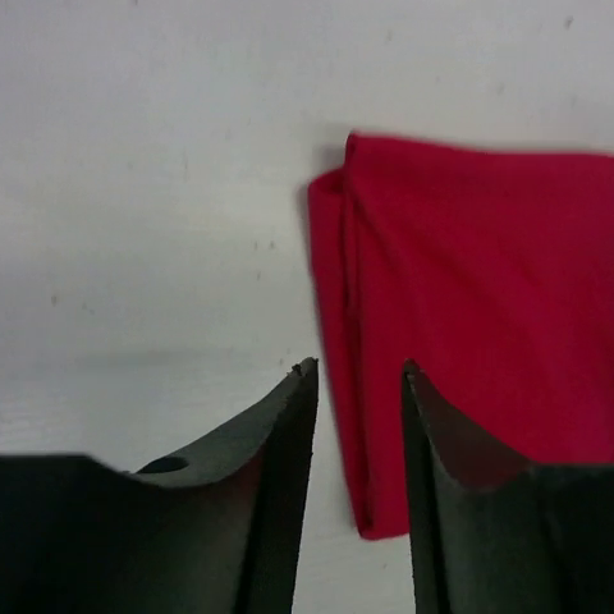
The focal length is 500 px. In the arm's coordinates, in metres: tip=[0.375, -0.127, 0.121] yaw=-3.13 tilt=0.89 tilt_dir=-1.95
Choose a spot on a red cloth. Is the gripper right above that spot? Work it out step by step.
Red cloth: pixel (505, 271)
Going straight down, the gripper lands at: (266, 351)
Gap right in the image: about 0.131 m
Gap up in the image: about 0.041 m
Image right, in the arm's axes = (cos(yaw), sin(yaw)) = (cos(-3.13), sin(-3.13)) = (-1.000, -0.012)
Image up, in the arm's axes = (-sin(yaw), cos(yaw)) = (0.012, -1.000)
Move = gap right * image right + gap up * image up = 0.131 * (-1.000, -0.012) + 0.041 * (0.012, -1.000) = (-0.131, -0.043) m
Goal = tip + move = (0.375, -0.127) + (-0.131, -0.043) = (0.244, -0.170) m
Length of the move = sqrt((-0.131)^2 + (-0.043)^2) = 0.138 m
Lined up (within 0.02 m)? 0.138 >= 0.02, so no
